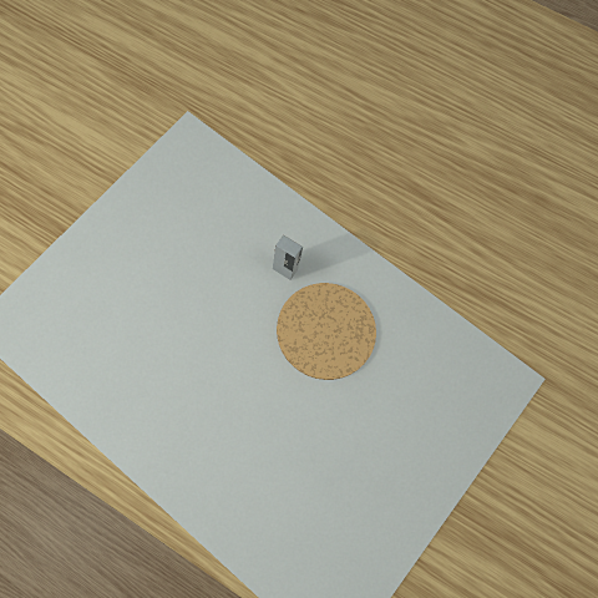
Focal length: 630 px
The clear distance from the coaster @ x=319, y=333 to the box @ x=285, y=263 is 0.5 inches.
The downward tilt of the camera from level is 72 deg.
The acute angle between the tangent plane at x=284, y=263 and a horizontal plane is 90 deg.
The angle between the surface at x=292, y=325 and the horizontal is 0 deg.
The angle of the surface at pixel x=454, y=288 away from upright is 90 deg.
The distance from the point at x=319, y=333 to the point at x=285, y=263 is 2.7 inches.
